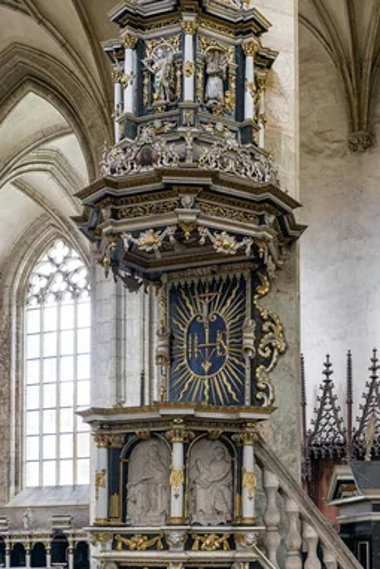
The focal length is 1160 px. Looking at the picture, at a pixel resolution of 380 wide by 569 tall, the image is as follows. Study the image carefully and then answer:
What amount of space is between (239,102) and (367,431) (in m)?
7.65

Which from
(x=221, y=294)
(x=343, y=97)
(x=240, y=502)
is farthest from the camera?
(x=343, y=97)

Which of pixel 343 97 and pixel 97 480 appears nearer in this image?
pixel 97 480

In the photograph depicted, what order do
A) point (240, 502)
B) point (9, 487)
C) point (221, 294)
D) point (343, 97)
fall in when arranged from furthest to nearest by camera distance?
point (9, 487) > point (343, 97) > point (221, 294) > point (240, 502)

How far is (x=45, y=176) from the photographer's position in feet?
88.4

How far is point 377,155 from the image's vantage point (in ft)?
59.2

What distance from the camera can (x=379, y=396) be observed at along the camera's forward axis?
16.6 m

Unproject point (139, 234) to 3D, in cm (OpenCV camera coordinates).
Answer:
(-41, -40, 938)

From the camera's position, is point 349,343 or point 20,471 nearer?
point 349,343

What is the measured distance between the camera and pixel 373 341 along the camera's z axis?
17.4m

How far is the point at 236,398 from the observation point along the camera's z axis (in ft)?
32.4

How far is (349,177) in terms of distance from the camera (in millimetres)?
18203

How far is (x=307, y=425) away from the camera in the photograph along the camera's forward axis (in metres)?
17.2

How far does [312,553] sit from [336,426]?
8.20 metres

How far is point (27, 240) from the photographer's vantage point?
2908 centimetres

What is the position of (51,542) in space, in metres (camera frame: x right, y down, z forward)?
(-2.87, 5.35, 24.00)

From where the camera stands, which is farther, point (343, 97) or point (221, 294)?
point (343, 97)

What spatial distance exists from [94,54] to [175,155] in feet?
30.7

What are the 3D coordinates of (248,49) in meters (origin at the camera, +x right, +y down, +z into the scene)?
(0.50, -2.03, 10.00)

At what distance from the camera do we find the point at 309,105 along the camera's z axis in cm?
1887

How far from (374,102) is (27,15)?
224 inches

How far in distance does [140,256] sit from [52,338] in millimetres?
18484

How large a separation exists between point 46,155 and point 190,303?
1599 cm
